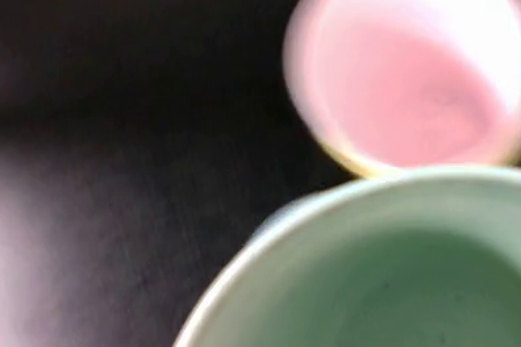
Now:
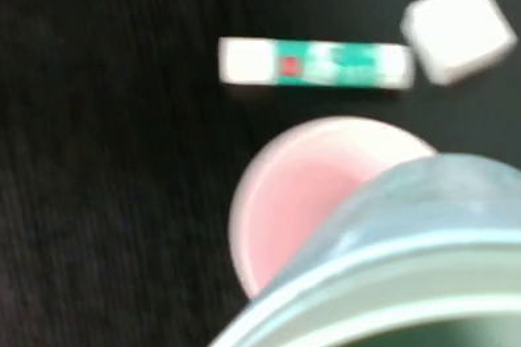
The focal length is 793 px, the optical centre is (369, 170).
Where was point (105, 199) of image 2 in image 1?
[206, 119]
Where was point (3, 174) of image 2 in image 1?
[116, 106]
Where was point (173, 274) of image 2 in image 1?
[272, 181]
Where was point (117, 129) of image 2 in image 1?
[213, 56]
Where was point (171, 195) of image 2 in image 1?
[265, 109]
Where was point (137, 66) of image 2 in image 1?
out of view
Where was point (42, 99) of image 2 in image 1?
[146, 37]
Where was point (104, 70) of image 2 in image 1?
[198, 5]
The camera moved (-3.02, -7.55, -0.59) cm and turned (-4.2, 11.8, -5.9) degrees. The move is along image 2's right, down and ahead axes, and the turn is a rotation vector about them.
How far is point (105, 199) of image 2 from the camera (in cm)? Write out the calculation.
Match in image 1: (206, 119)
Lens distortion: small
With the camera's turn undone = (206, 119) rotated by (4.2, -11.8, 5.9) degrees = (33, 28)
Shift in y = 28 - 199 = -171 px
Pixels from centre = 28 - 170 = -142 px
Depth = (focal length · move down - pixels from centre · move ahead) / shift = (793 · (-7.55) - (-142) · (-0.59)) / (-171) = (-5987.15 - 83.78) / (-171) = -6070.93 / (-171) = 35.5 cm
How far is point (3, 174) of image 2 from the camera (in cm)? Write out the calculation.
Match in image 1: (116, 106)
Lens distortion: small
With the camera's turn undone = (116, 106) rotated by (4.2, -11.8, 5.9) degrees = (-71, 1)
Shift in y = 1 - 174 = -173 px
Pixels from centre = 1 - 170 = -169 px
Depth = (focal length · move down - pixels from centre · move ahead) / shift = (793 · (-7.55) - (-169) · (-0.59)) / (-173) = (-5987.15 - 99.71) / (-173) = -6086.86 / (-173) = 35.2 cm
